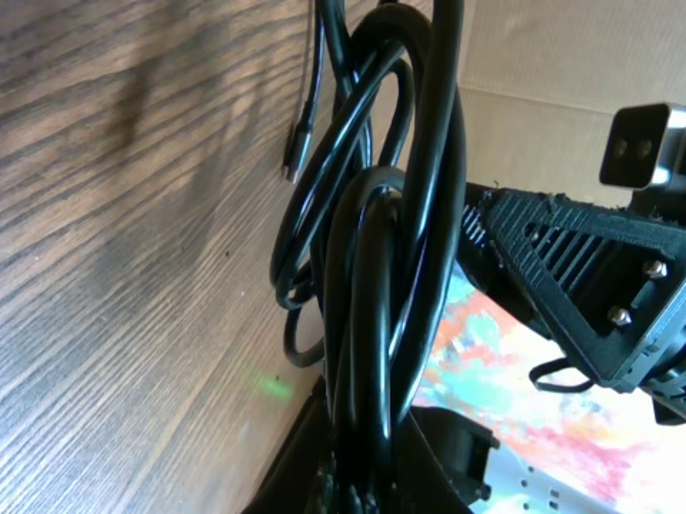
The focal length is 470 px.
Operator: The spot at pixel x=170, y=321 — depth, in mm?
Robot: 200 mm
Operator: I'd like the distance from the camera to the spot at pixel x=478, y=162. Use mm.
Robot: 834 mm
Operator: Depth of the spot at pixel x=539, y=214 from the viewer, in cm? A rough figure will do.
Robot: 16 cm
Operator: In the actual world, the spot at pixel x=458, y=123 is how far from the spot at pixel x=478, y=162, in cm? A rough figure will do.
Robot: 80 cm
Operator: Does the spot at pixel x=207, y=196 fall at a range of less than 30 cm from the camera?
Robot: yes
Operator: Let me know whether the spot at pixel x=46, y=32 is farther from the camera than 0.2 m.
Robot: no
